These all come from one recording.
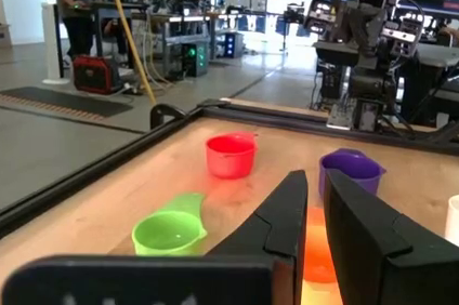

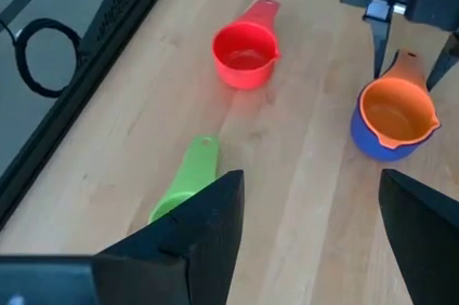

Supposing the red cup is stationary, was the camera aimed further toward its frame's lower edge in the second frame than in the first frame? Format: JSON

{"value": "yes"}

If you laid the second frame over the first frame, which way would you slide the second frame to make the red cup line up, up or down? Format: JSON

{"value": "down"}

